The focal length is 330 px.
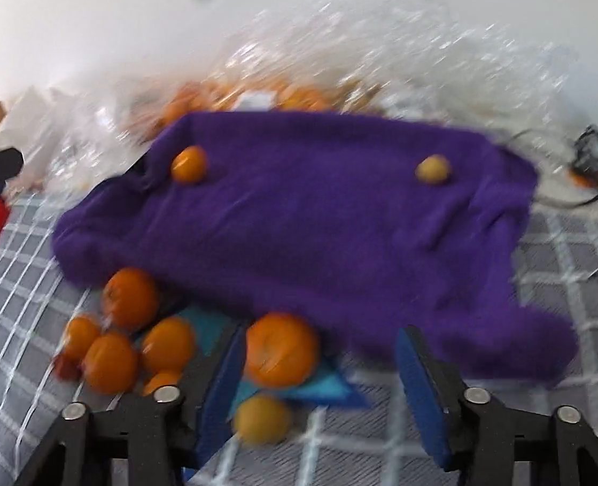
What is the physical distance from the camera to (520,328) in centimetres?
13.3

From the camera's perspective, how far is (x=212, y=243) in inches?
9.77

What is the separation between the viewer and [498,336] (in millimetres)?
135

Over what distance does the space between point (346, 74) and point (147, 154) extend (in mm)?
244

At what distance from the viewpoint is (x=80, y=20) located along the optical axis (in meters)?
0.410

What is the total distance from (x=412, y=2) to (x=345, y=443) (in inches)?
17.44

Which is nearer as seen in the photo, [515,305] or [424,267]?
[515,305]

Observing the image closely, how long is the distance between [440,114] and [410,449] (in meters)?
0.296

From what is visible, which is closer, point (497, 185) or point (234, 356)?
point (234, 356)

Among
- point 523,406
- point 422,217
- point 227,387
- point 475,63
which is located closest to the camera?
point 227,387

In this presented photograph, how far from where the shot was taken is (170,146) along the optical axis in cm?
32.6

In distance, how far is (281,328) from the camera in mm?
166

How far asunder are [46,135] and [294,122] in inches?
19.56

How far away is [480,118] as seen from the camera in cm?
30.4

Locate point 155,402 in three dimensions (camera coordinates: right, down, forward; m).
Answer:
(-0.037, 0.040, 0.070)

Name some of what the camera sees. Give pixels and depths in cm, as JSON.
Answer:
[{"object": "purple towel", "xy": [314, 225], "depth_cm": 24.6}]

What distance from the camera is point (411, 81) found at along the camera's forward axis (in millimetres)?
311

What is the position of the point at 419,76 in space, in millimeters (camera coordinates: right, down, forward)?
(129, -184, 312)
